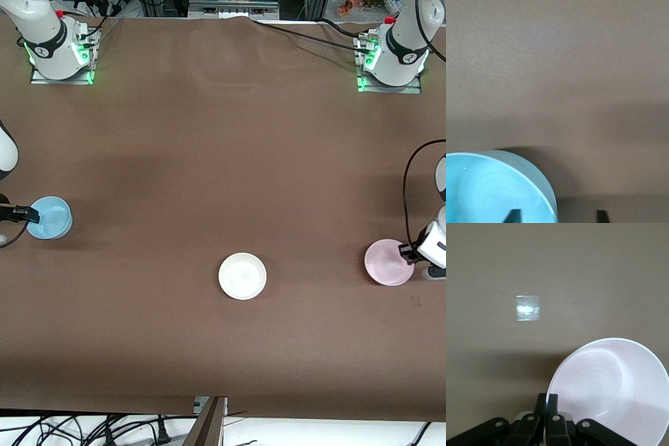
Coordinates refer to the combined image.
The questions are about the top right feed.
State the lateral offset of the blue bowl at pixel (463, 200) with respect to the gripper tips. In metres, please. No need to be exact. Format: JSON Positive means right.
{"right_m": -0.09}
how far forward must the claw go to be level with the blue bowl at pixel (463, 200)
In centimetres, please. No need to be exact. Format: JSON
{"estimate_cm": 4}
